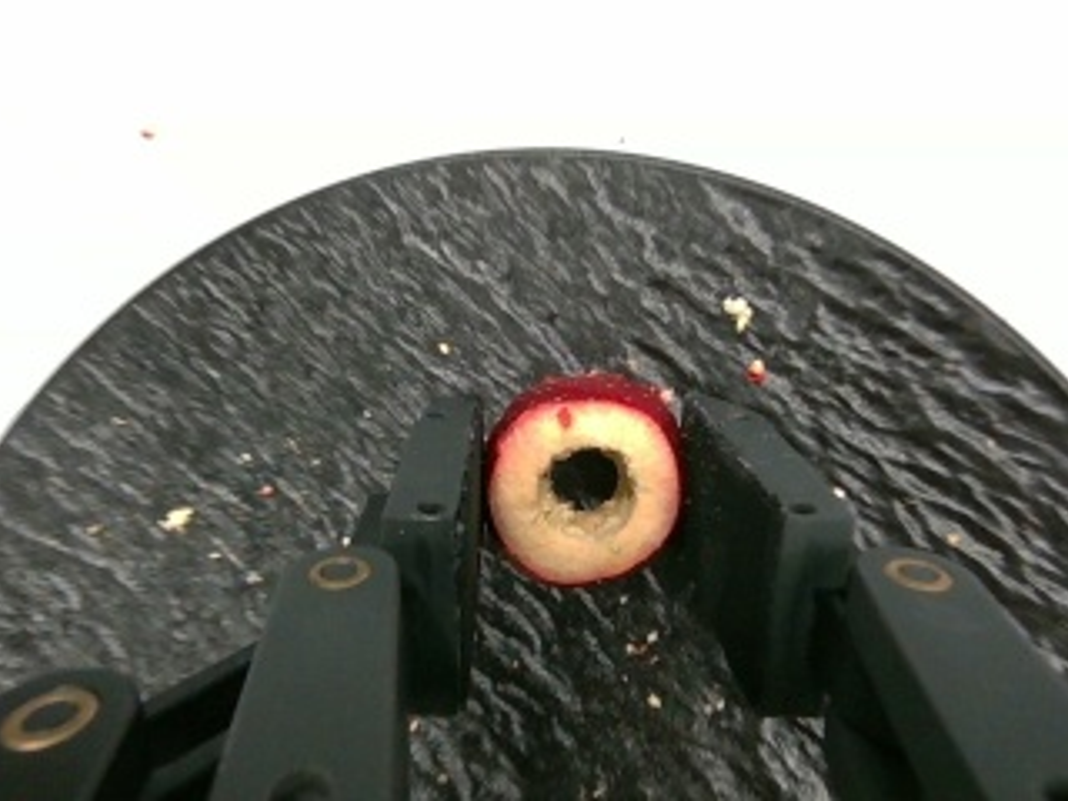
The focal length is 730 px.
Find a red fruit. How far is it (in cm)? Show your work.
Location: (565, 518)
Edges: (584, 378), (584, 582)
Size in pixels = 582 - 378 = 204 px
Real size ≈ 2.4 cm
Distance from the camera = focal length · real size / size in pixels = 730 · 2.4 / 204 = 8.6 cm
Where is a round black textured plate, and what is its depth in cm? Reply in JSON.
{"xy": [475, 275], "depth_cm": 12.8}
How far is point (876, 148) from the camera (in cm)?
14.2
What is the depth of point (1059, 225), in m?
0.14
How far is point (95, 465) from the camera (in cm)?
12.8
